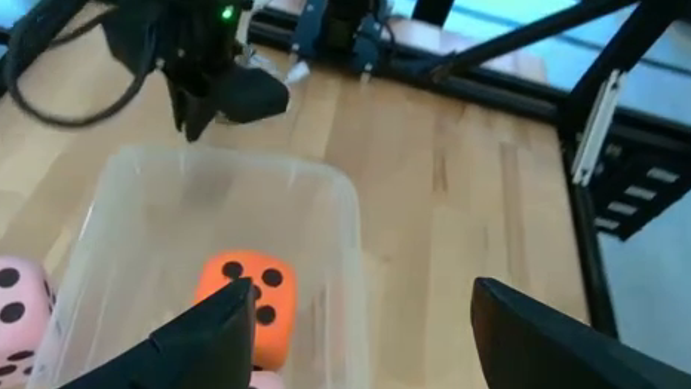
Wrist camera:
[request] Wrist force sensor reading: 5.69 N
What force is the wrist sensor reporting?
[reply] The wrist sensor is reporting 5.69 N.
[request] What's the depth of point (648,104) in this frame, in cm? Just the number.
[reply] 251
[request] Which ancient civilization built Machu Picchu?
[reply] Machu Picchu was built by the Inca.
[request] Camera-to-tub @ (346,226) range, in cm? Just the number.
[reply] 35
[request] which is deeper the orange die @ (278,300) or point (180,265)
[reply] point (180,265)
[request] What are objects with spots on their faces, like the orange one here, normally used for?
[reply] Rolling random numbers in games
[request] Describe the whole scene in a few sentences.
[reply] A clear plastic container sits on a light wooden tabletop with an orange die inside it, and there are pink dice with black spots nearby. Two dark gripper fingers reach in from the bottom edge. Black mechanical equipment with a cable and a small green light is at the top left, and a black metal frame runs along the far side of the table.
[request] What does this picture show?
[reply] It shows a robot gripper's view of a wooden table holding a clear plastic container and some large, colourful dice.
